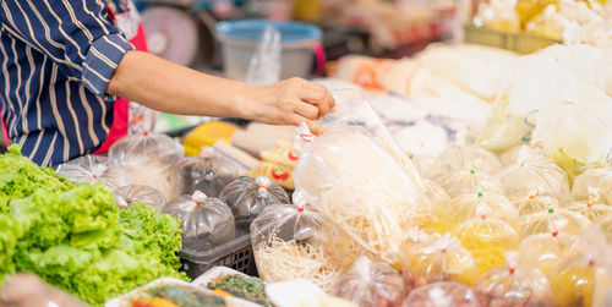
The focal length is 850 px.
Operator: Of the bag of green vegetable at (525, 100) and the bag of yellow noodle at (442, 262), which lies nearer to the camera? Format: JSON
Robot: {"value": "bag of yellow noodle"}
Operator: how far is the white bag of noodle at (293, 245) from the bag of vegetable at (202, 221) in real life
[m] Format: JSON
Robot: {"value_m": 0.17}
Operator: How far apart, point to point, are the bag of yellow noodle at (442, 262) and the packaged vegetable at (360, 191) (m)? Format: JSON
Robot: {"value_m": 0.18}
